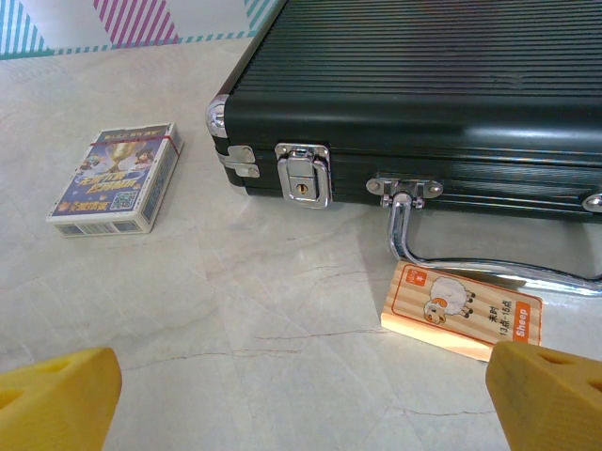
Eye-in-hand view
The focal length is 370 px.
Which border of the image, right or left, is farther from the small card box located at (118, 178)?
right
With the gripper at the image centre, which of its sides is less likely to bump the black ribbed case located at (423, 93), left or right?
left
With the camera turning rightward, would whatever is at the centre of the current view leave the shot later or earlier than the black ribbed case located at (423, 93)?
earlier
